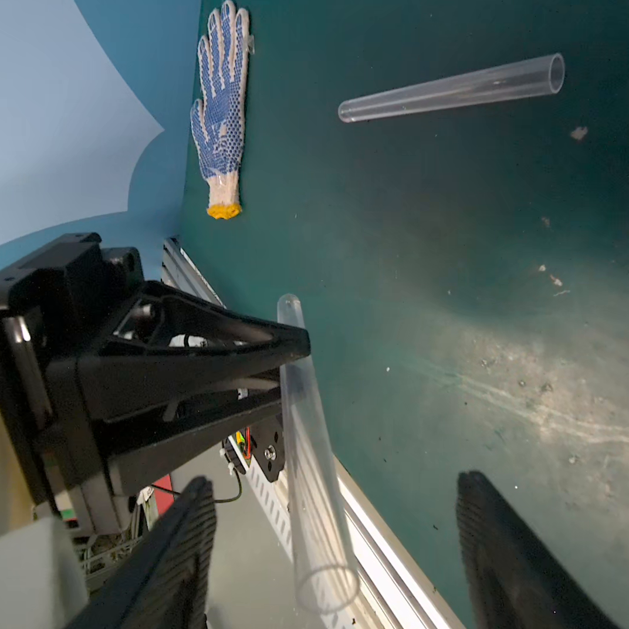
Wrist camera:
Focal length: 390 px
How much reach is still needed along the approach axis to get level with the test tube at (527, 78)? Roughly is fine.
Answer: About 0.15 meters along the axis.
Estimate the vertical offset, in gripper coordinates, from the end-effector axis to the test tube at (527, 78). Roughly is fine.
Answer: Go 0.08 meters up.
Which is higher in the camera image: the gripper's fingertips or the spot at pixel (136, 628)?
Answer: In the camera image, the gripper's fingertips appear higher than the spot at pixel (136, 628).
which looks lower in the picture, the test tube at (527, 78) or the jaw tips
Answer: In the picture, the jaw tips appear lower than the test tube at (527, 78).
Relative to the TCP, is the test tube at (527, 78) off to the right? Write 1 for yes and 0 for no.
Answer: 1
